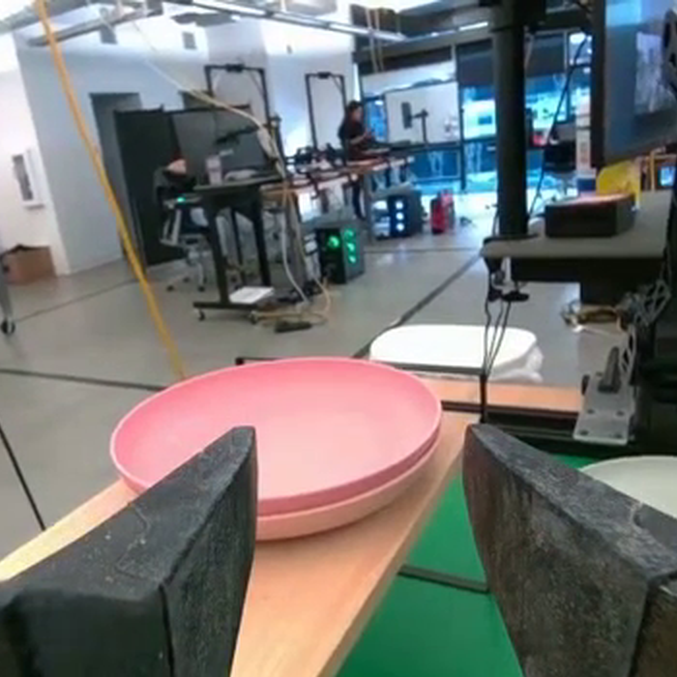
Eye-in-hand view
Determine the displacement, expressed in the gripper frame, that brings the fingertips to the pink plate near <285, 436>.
0.025 meters left, 0.137 meters down, 0.276 meters forward
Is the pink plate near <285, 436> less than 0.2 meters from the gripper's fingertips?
no
